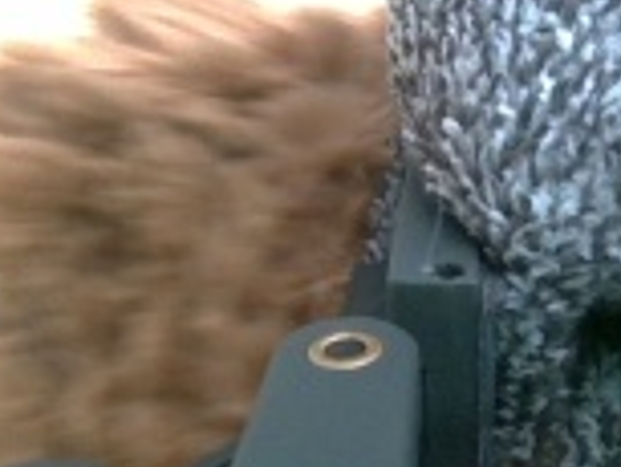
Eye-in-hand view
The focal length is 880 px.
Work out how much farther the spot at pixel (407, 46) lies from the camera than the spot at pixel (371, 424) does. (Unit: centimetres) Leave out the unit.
2.7
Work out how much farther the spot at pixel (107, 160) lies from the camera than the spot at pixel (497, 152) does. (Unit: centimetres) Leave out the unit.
3.6
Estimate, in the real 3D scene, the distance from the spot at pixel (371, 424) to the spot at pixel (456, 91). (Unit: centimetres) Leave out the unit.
3.7
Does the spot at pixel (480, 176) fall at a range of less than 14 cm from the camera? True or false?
true
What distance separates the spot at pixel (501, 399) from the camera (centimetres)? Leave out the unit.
9.0
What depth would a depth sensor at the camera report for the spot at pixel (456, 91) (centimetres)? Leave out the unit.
8.8
